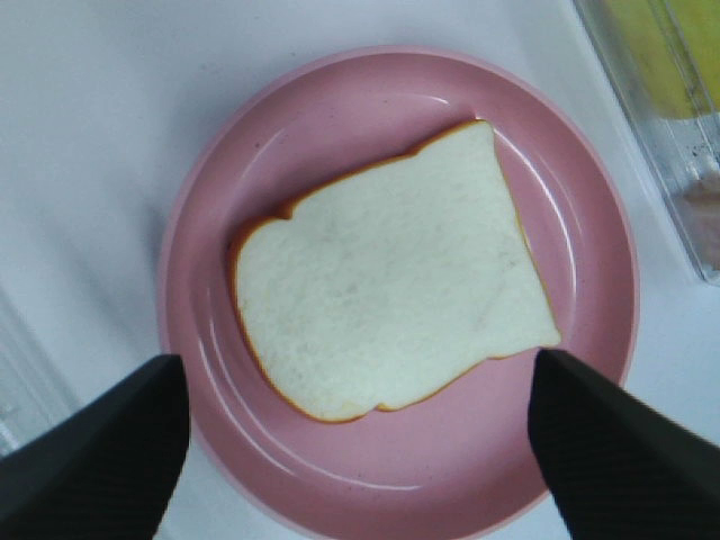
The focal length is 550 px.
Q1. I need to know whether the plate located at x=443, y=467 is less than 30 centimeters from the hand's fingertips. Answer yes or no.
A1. yes

